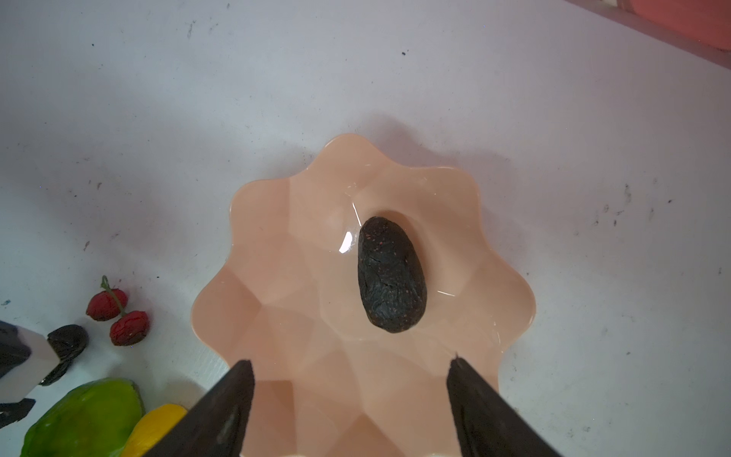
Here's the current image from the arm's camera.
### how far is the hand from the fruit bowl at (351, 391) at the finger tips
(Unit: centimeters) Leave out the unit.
16.0

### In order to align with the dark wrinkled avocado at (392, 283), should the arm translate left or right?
right

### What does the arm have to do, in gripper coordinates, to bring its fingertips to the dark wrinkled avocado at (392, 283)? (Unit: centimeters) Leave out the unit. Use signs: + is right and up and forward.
3.3, -3.7, 9.6

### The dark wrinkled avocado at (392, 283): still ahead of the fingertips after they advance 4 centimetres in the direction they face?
yes

